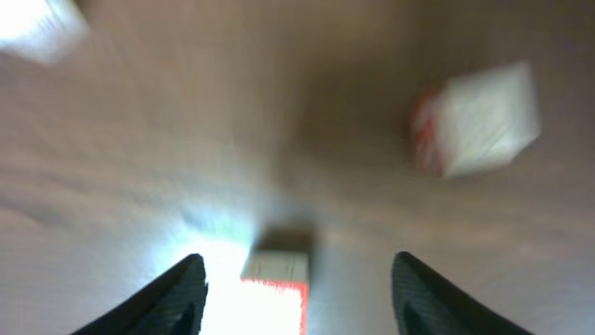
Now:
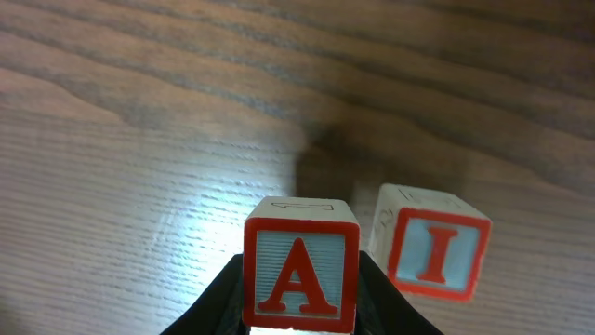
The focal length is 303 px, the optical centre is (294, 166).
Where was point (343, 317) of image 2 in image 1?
on the gripper
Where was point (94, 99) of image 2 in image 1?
[19, 214]
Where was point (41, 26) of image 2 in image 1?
out of view
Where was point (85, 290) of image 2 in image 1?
out of view
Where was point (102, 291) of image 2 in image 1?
out of view
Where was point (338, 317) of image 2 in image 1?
moved
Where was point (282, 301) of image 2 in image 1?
out of view
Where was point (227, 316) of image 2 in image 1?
on the gripper
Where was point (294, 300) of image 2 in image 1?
out of view
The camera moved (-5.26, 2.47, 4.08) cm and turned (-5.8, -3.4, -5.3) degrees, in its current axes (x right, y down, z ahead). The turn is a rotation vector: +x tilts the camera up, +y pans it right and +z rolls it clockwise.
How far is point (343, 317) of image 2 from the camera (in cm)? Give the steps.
In image 1: it moves with the camera, so can't triangulate
Estimated depth ≈ 7.8 cm
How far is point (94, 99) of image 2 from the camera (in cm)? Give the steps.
In image 1: (19, 214)
Lens distortion: small
Corrected for the turn = (19, 214) rotated by (5.8, 3.4, 5.3) degrees = (50, 158)
Shift in y = 158 - 99 = 59 px
Pixels from centre = 158 - 166 = -8 px
Depth = (focal length × move down - pixels from centre × move ahead) / shift = (303 × 2.47 - (-8) × 4.08) / 59 = (748.41 - (-32.64)) / 59 = 781.05 / 59 = 13.2 cm
